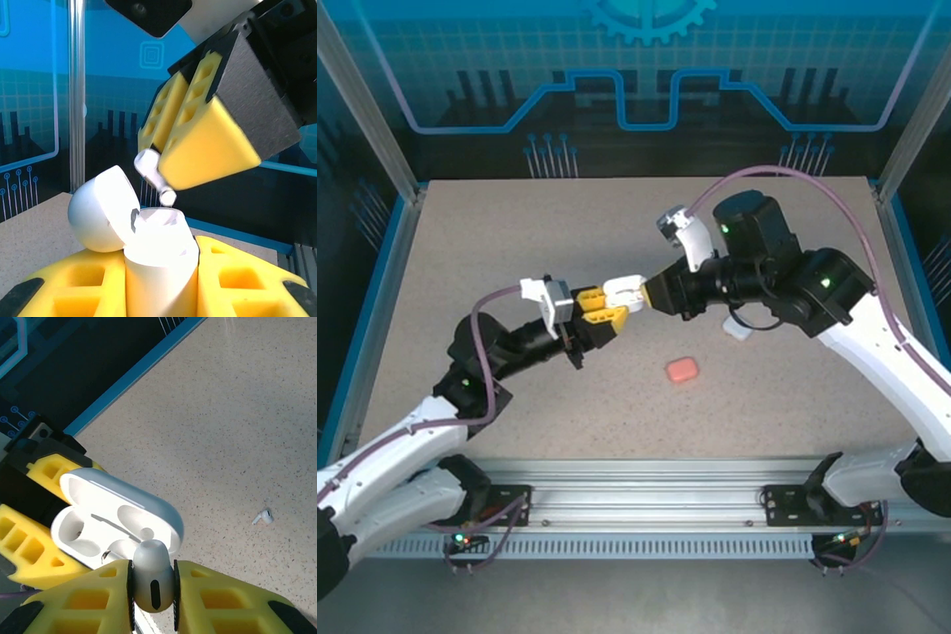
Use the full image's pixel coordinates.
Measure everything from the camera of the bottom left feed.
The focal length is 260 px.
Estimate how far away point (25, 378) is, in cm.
60.8
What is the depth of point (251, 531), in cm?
41.7
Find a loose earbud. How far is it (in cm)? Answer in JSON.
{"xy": [262, 516], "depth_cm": 41.3}
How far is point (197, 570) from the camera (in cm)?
8.1
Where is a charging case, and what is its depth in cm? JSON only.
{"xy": [111, 516], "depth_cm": 11.0}
